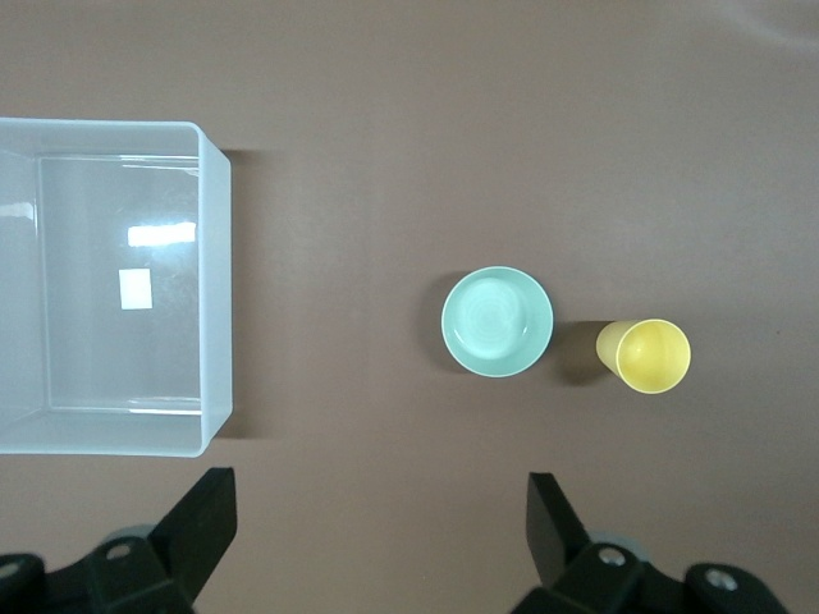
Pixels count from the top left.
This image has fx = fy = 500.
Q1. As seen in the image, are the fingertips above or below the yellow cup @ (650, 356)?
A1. In the image, the fingertips are below the yellow cup @ (650, 356).

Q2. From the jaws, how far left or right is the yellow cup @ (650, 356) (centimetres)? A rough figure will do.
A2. Around 26 centimetres to the right.

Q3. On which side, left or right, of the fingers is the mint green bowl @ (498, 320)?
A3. right

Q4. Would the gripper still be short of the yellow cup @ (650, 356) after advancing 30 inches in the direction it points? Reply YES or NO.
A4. NO

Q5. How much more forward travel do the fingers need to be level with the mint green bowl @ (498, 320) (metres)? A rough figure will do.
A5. I'd say 0.42 metres.

